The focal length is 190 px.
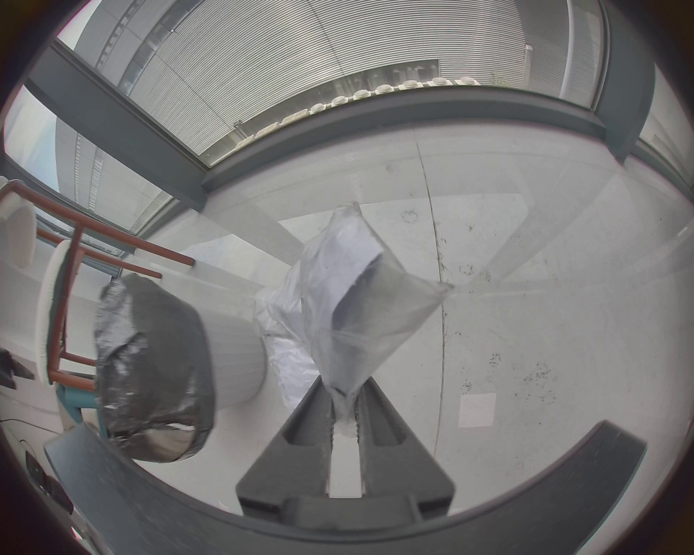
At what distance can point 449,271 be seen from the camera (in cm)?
25.8

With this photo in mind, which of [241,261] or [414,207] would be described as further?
[241,261]

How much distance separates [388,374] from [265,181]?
57.1 centimetres

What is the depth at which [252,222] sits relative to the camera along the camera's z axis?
455 mm

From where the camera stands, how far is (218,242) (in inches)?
19.59

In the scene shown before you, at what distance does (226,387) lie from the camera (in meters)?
0.226

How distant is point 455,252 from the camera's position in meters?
0.261

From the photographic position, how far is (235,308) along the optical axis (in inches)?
15.57

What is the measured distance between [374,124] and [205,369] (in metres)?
0.594

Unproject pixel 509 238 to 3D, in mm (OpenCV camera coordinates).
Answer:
(255, -63, 233)

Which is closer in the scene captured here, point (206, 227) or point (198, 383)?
point (198, 383)

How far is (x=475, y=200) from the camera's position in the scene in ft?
0.877

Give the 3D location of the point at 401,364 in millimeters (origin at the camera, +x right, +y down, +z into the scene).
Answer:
(79, 122, 248)

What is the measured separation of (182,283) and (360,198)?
0.651 m

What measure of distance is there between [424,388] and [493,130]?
1.762ft

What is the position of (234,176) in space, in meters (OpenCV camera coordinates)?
(-0.395, -0.363, 0.555)

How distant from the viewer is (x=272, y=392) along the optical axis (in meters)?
0.305

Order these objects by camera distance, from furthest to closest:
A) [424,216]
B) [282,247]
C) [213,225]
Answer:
1. [213,225]
2. [282,247]
3. [424,216]

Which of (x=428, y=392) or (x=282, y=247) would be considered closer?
(x=428, y=392)

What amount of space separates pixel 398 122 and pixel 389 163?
0.506ft

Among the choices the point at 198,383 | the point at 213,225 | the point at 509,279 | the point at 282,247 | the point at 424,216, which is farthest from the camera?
the point at 213,225

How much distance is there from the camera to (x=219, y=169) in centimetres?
55.0

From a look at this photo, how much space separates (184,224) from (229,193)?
13.10 inches
